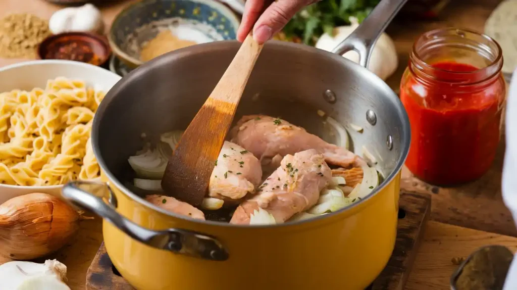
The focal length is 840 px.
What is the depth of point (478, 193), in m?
0.742
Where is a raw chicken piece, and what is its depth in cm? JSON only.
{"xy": [286, 141], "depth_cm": 69.5}
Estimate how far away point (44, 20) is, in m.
0.959
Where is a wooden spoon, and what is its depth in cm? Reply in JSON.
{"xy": [209, 131], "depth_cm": 65.7}
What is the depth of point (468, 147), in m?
0.718
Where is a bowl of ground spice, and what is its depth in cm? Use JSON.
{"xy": [76, 48], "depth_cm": 89.6}
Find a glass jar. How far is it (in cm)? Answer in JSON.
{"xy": [453, 106], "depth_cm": 70.3}
